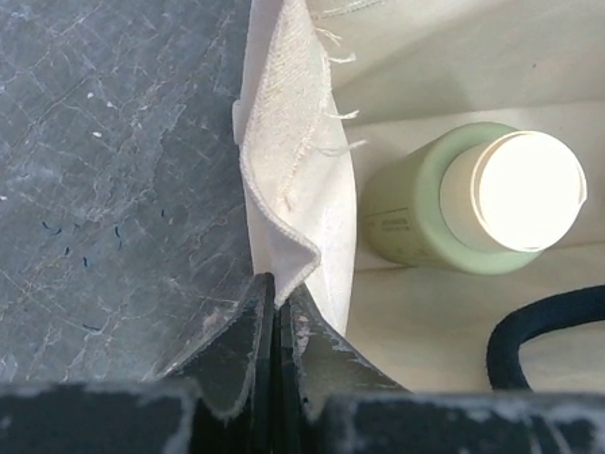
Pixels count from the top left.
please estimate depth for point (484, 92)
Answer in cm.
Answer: It's about 31.3 centimetres away.
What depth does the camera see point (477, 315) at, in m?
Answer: 0.323 metres.
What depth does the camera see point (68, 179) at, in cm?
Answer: Around 33.7 centimetres.
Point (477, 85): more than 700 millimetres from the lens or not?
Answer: No
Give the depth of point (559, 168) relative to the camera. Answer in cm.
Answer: Estimated at 20.4 centimetres.
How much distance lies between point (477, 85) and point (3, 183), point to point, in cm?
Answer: About 30.0 centimetres, straight-line.
